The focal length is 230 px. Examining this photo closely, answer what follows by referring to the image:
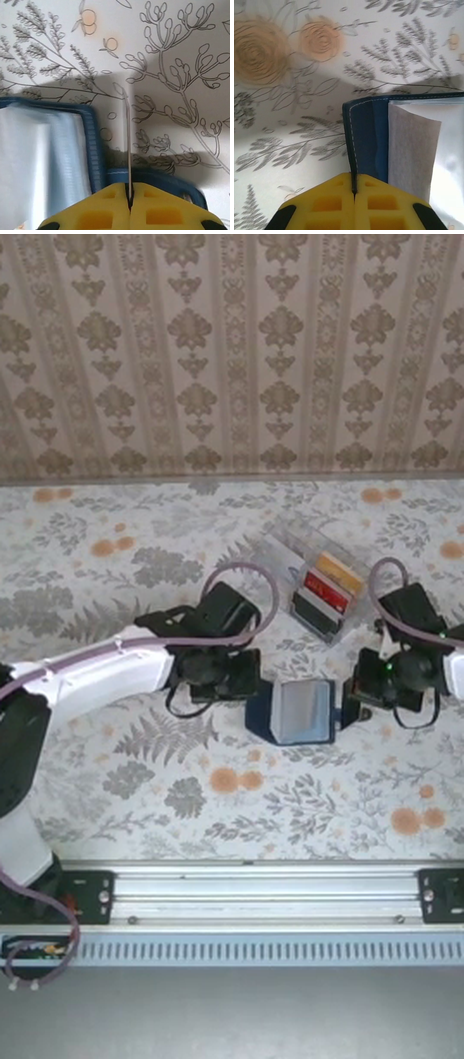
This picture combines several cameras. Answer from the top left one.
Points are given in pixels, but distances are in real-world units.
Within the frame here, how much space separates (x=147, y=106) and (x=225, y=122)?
41mm

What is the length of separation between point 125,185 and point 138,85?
0.058 m

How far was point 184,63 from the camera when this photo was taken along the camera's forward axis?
4.33 inches

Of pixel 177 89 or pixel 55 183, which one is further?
pixel 55 183

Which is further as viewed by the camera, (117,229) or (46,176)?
(46,176)

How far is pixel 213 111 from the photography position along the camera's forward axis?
0.110 metres

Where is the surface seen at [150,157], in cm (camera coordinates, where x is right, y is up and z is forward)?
(2.1, -2.5, 13.4)

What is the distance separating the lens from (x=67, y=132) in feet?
0.440

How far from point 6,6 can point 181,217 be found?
0.161m

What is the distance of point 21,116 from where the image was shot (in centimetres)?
15.2

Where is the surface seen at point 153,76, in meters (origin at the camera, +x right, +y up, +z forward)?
(0.021, 0.020, 0.119)

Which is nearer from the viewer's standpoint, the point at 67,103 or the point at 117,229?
the point at 117,229

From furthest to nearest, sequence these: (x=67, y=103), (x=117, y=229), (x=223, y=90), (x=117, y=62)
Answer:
(x=67, y=103) → (x=117, y=62) → (x=223, y=90) → (x=117, y=229)

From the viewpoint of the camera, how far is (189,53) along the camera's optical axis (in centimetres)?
10.8

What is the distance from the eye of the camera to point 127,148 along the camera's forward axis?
0.134m

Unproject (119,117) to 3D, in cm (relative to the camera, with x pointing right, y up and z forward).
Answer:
(0.3, -0.2, 13.7)

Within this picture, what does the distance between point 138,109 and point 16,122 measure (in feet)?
0.277

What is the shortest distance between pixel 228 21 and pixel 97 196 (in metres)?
0.090

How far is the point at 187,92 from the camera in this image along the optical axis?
0.372ft

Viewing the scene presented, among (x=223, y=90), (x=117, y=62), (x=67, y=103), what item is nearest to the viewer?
(x=223, y=90)

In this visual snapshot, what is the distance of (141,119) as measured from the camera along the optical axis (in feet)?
0.427

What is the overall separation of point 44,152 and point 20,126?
26 millimetres

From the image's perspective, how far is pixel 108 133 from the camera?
14.3 cm
